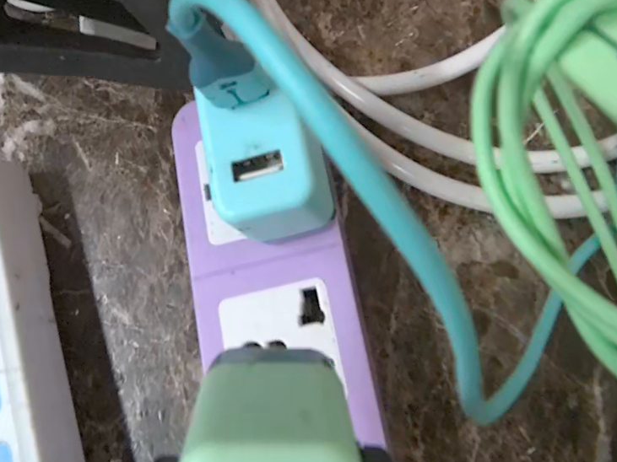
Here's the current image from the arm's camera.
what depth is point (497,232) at Its depth is about 19.7 centimeters.
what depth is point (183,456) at Its depth is about 8.0 centimeters.
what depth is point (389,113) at Its depth is about 19.4 centimeters.
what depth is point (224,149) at Its depth is about 13.5 centimeters.
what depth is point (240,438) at Its depth is about 8.0 centimeters.
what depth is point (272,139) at Its depth is about 13.4 centimeters.
